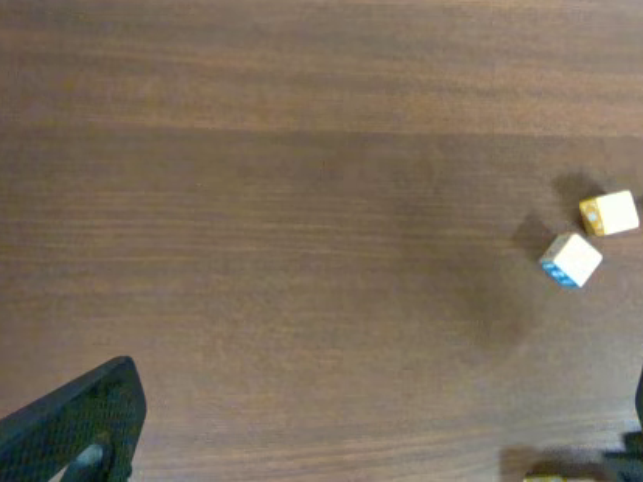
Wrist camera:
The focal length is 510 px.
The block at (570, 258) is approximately 4 centimeters in width.
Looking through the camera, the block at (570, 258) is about 40 centimeters away.
